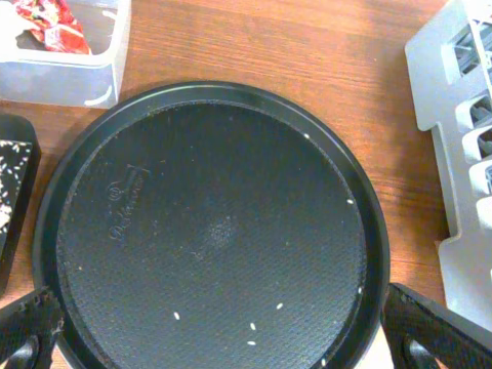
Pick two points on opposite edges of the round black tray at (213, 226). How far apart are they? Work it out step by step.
Actual size: about 36.1 cm
Edge pixels: (36, 225), (384, 225)
Apparent size = 384 - 36 = 348 px
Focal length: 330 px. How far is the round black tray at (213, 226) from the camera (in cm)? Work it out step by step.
Distance = focal length * actual size / apparent size = 330 * 36.1 / 348 = 34.2 cm
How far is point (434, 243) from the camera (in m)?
0.39
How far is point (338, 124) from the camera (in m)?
0.43
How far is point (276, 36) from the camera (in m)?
0.47
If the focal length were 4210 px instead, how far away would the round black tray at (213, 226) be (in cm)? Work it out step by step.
Distance = focal length * actual size / apparent size = 4210 * 36.1 / 348 = 436.7 cm
